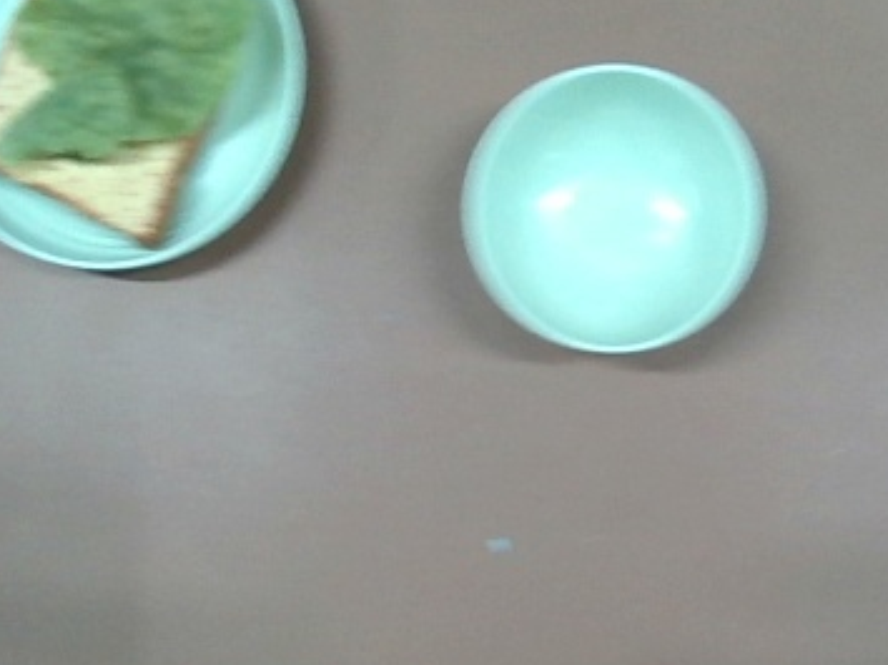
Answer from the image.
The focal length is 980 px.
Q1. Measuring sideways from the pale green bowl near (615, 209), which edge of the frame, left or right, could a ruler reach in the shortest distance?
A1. right

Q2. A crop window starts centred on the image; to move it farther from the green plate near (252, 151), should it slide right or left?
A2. right

